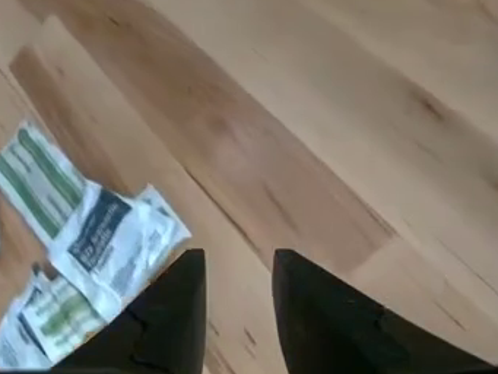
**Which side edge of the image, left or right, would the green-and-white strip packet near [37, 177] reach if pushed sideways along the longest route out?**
right

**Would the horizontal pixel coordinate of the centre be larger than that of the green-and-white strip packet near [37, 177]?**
yes

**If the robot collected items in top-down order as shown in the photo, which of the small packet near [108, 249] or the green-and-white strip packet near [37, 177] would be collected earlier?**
the green-and-white strip packet

